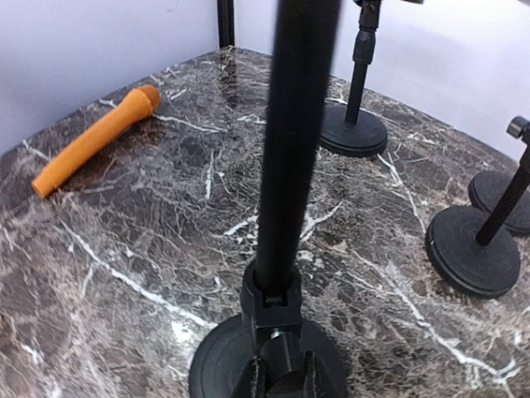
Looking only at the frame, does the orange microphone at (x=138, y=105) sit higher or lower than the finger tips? higher
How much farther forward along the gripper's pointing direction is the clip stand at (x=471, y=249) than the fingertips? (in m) around 0.171 m
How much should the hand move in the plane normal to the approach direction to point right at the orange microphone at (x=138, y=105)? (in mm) 211 mm to the left, 43 mm up
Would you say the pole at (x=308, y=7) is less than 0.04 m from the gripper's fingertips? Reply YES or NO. NO
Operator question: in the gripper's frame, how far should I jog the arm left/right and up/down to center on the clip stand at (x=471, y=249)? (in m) 0.185 m to the right, 0.068 m down
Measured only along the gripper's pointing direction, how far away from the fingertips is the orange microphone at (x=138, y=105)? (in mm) around 377 mm
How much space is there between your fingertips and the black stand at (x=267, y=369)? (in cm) around 1.1 cm
